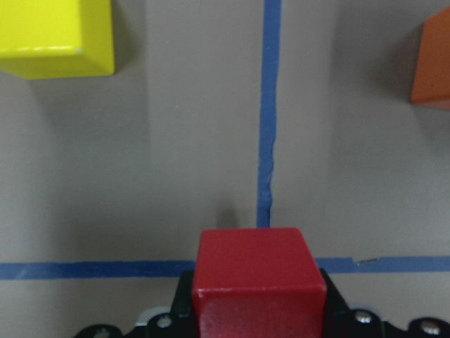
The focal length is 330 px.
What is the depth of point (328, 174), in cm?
19.3
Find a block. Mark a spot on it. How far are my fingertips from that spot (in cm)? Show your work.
Where the fingertips would meet: pixel (252, 287), depth ≈ 16.0 cm
Block: pixel (260, 288), depth ≈ 12.4 cm
Forward = object depth - fingertip depth = 12.4 - 16.0 = -3.6 cm
Right of the fingertips ≈ 0.0 cm
Down from the fingertips ≈ -1.3 cm
Straight-line distance = √(forward² + right² + down²) = √((-3.6)² + 0.0² + (-1.3)²) = 3.8 cm
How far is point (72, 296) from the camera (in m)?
0.190
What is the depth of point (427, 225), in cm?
19.9
